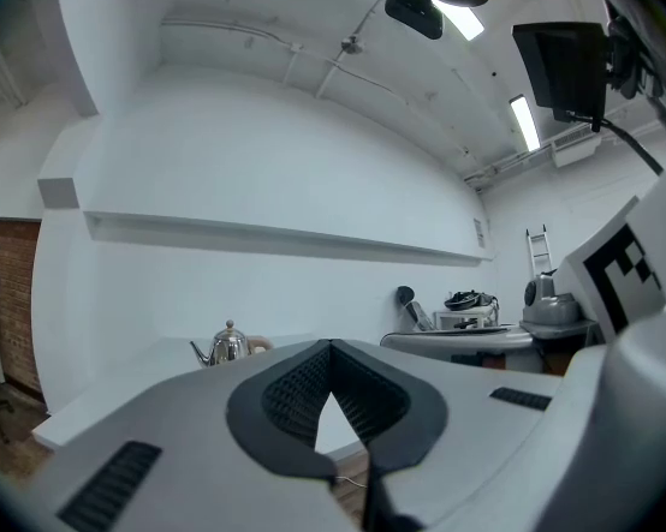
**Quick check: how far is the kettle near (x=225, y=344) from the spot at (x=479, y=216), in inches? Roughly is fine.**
171 inches

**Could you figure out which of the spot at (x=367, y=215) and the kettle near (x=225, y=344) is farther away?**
the spot at (x=367, y=215)

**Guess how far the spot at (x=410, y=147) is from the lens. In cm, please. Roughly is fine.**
210 centimetres

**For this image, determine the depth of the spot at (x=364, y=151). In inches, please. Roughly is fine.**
64 inches

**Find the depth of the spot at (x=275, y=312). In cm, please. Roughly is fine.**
120 centimetres

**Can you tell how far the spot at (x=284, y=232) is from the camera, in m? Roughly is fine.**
1.21 metres

